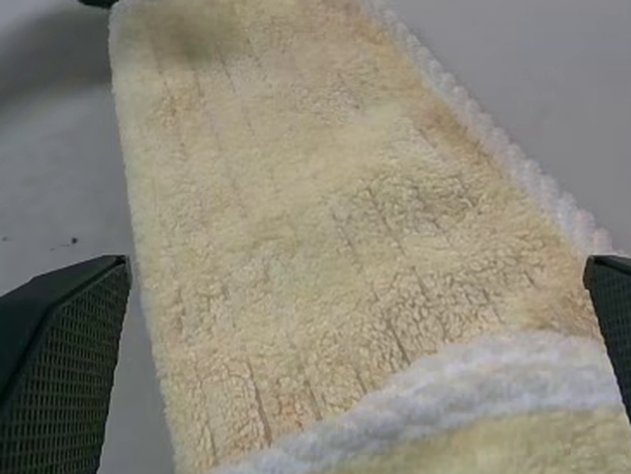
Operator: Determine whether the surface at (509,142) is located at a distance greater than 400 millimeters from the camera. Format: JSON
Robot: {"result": false}
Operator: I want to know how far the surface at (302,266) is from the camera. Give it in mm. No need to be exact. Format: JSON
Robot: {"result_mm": 186}
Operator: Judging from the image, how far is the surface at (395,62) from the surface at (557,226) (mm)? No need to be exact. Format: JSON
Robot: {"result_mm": 96}
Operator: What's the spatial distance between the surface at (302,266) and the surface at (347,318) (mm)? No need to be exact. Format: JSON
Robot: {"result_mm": 22}
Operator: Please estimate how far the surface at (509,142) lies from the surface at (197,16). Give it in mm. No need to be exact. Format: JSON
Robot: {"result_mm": 157}
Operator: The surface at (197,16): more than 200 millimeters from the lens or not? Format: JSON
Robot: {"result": true}
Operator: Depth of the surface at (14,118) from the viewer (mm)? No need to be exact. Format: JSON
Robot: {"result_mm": 282}
